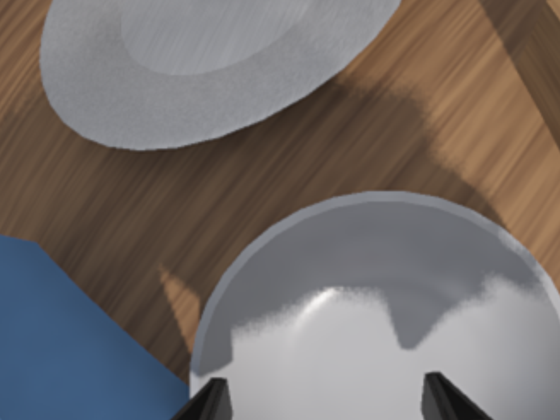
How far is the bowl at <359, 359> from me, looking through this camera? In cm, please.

Around 13.2 cm.

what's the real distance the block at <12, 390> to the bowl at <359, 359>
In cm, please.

Close to 10.4 cm.

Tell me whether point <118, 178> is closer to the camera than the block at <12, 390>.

No

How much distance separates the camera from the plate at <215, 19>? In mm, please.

Estimated at 178 mm.

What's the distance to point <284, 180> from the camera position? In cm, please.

Maybe 15.6 cm.

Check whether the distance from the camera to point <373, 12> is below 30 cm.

Yes

